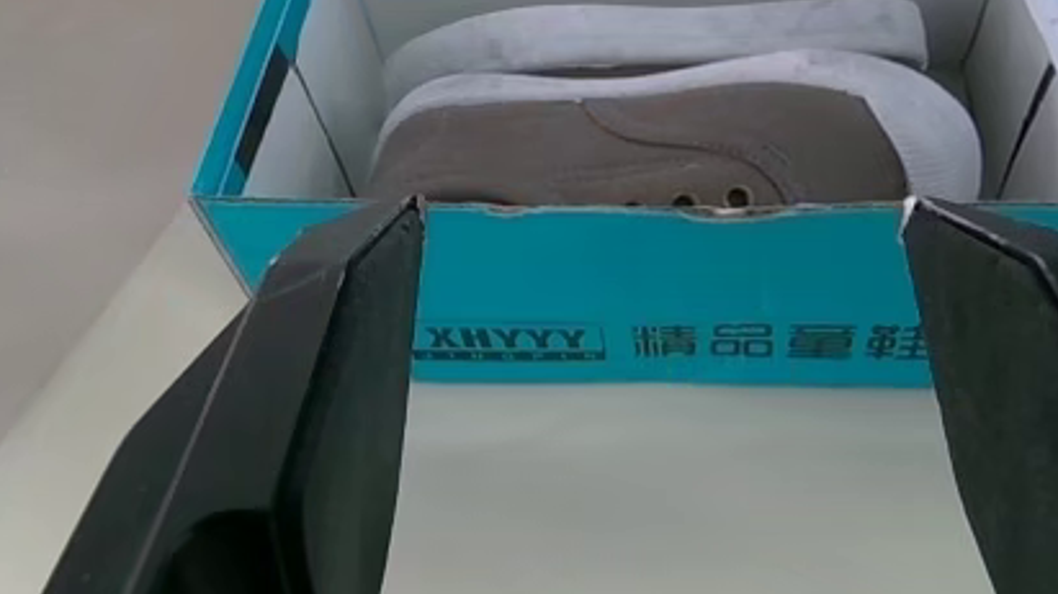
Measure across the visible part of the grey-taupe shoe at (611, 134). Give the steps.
Actual span ≈ 16.1 cm
Endpoints: (380, 143), (972, 122)
Span in pixels = √((972 - 380)² + (143 - 122)²) = 592 px
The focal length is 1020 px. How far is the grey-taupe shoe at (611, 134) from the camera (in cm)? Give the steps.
Depth = focal length · actual span / span in pixels = 1020 · 16.1 / 592 = 27.7 cm
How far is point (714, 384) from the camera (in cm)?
28.0
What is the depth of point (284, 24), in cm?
27.7
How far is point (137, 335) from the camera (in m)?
0.321
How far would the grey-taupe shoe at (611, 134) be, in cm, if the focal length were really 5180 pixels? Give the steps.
Depth = focal length · actual span / span in pixels = 5180 · 16.1 / 592 = 140.9 cm
